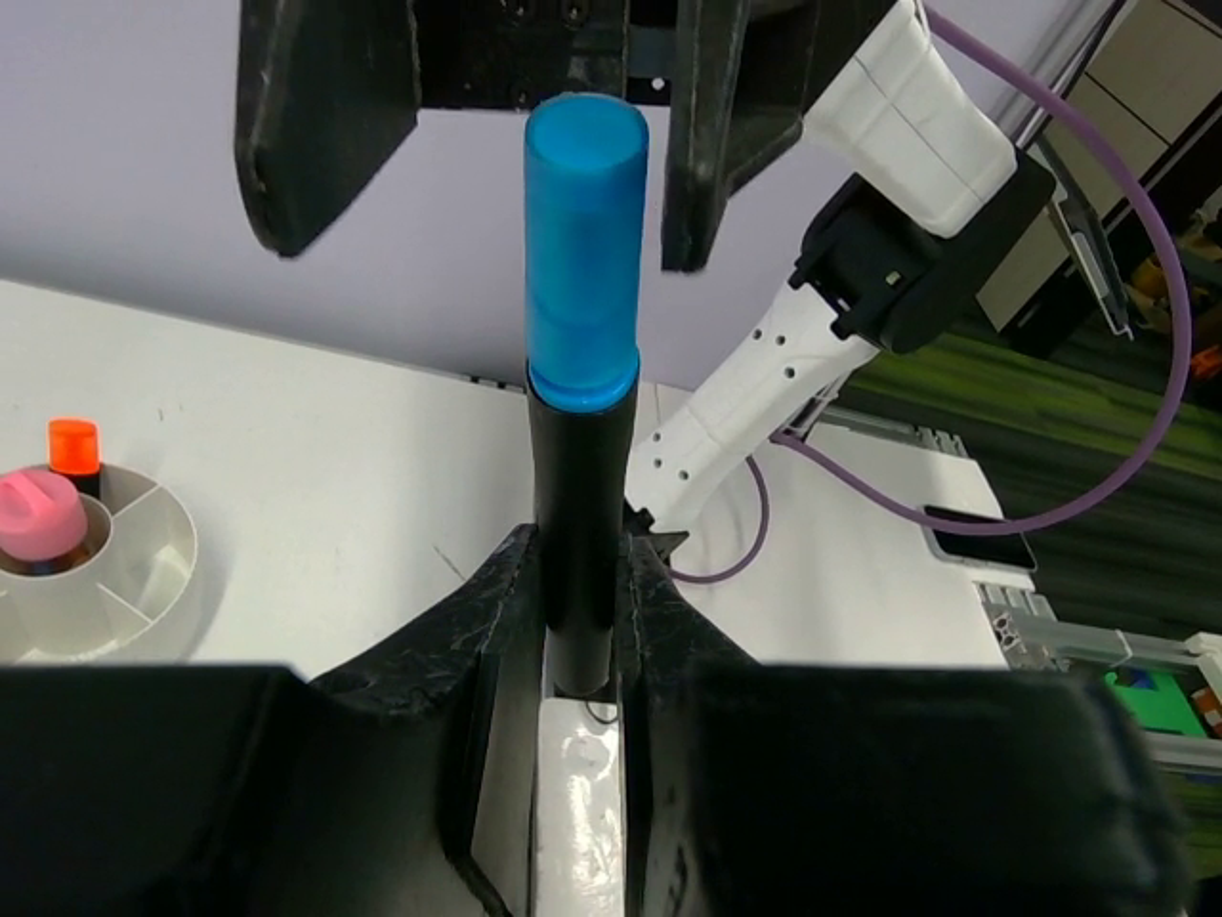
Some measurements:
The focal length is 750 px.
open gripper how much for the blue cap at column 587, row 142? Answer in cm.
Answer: around 1.5 centimeters
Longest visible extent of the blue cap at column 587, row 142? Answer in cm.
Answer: around 4.2 centimeters
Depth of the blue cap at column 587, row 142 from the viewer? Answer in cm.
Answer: around 8.7 centimeters
